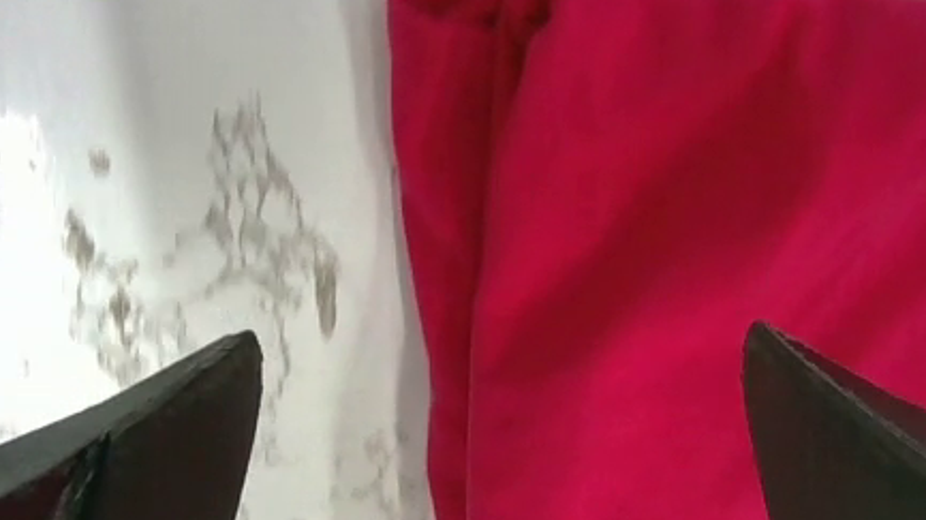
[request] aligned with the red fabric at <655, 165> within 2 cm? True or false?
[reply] False
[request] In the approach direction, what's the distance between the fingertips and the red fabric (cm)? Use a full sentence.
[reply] The approach-axis offset between the TCP and the red fabric is 5.6 cm.
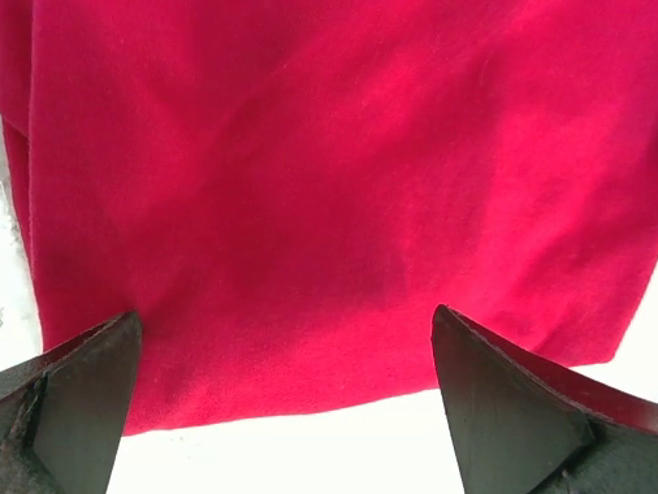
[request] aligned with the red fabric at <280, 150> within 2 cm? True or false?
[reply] False
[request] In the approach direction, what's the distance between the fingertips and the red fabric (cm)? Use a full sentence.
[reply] The approach-axis offset between the TCP and the red fabric is 3.5 cm.
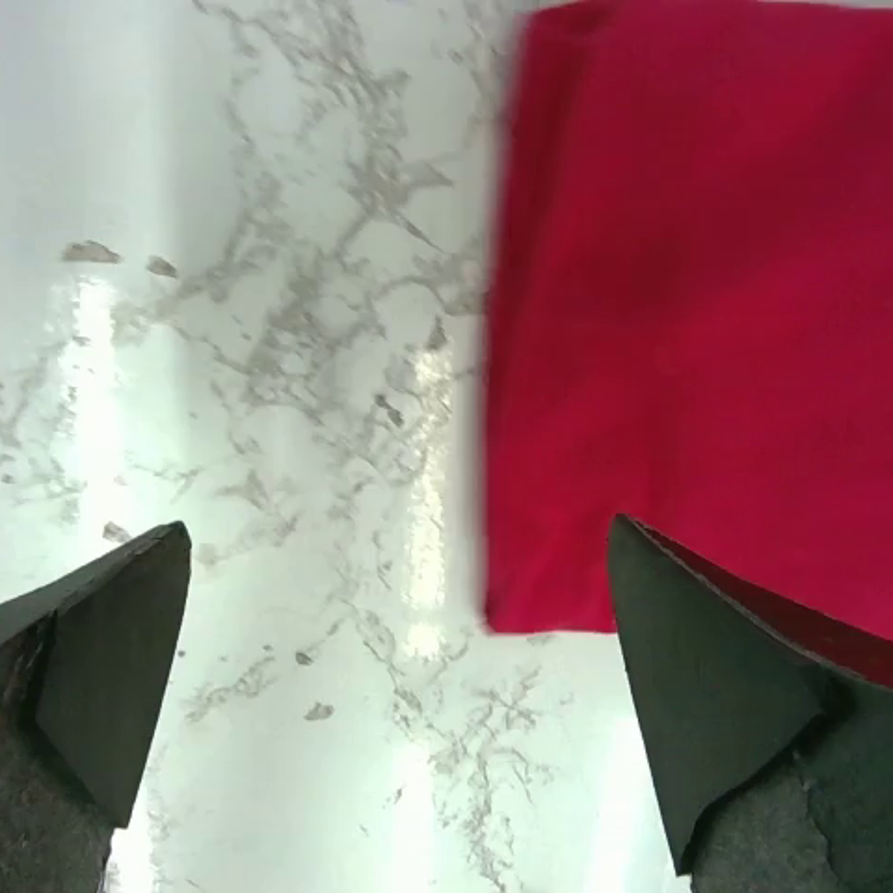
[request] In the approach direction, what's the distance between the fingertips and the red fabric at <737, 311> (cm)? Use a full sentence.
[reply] The approach-axis offset between the TCP and the red fabric at <737, 311> is 12.0 cm.
